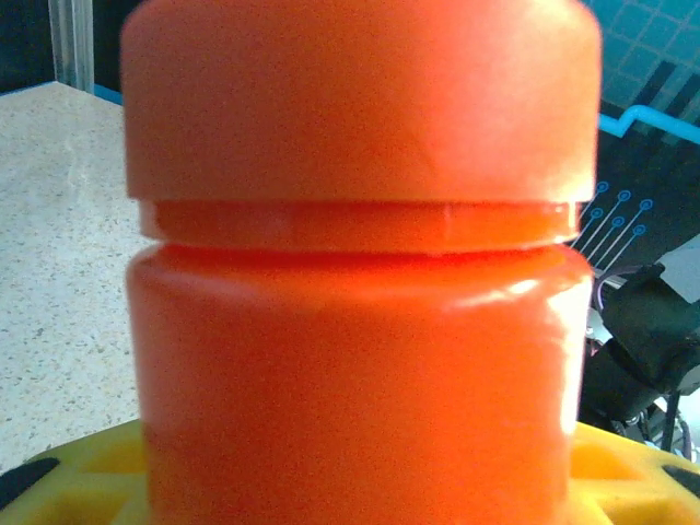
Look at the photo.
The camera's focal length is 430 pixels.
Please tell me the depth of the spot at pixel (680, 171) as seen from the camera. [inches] 23.2 inches
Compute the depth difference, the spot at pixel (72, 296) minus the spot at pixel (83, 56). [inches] -11.5 inches
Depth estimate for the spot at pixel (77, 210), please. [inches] 16.4 inches
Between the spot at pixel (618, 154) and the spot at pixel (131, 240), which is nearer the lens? the spot at pixel (131, 240)
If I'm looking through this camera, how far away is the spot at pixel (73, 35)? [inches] 23.8 inches
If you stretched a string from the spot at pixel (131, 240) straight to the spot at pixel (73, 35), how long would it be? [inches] 16.1 inches
